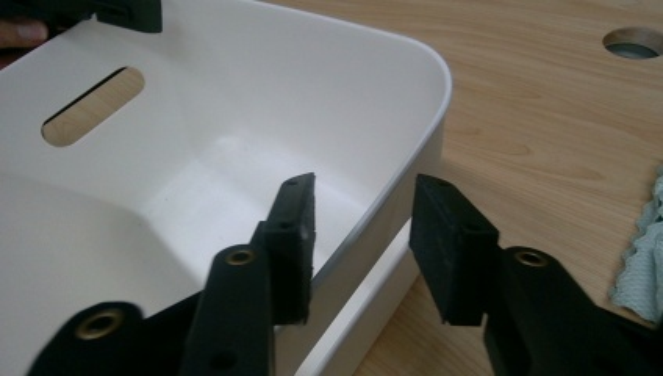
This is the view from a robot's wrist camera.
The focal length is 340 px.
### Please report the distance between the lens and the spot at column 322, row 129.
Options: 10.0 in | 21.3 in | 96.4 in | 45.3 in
10.0 in

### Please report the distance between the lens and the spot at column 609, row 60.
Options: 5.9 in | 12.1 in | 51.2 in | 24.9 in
12.1 in

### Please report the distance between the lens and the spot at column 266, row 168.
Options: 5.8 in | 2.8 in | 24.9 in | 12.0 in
12.0 in

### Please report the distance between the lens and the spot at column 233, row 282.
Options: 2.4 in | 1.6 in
2.4 in

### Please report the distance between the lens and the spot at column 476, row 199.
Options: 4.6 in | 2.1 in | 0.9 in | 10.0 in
10.0 in

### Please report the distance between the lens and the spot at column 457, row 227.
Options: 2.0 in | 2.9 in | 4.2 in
2.9 in

